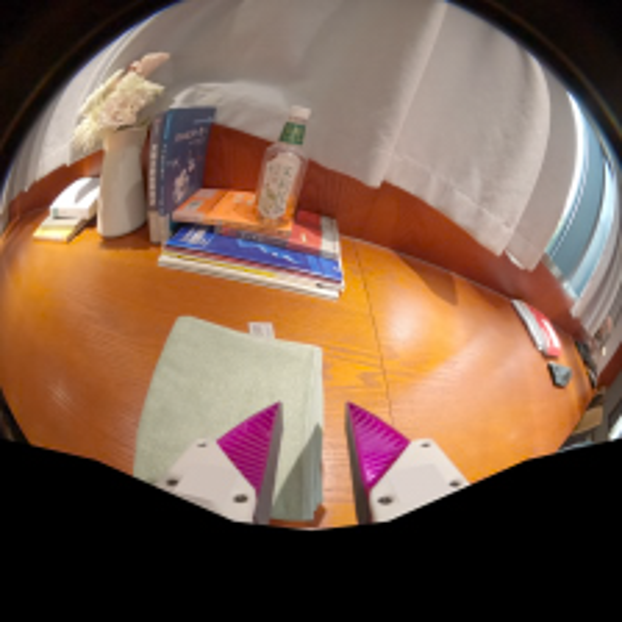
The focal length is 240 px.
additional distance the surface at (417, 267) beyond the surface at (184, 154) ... 10 inches.
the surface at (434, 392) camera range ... 12 inches.
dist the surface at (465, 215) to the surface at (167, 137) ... 21 inches.
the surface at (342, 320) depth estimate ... 14 inches.
